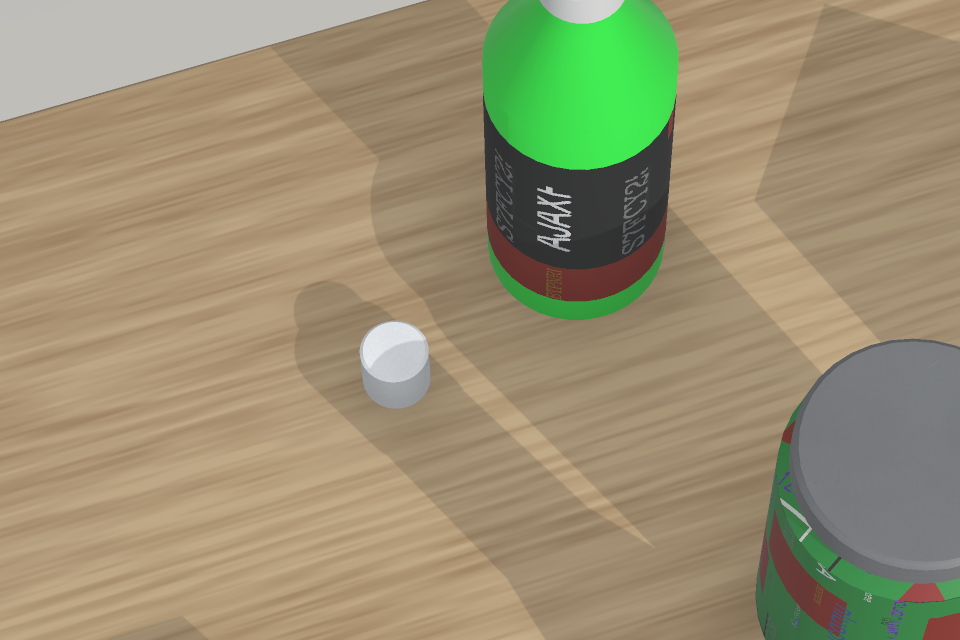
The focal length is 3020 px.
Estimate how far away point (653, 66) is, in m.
1.005
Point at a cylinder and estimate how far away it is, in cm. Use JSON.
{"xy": [395, 364], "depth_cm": 108.9}
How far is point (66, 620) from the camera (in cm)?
107.3
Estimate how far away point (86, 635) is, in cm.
107.0
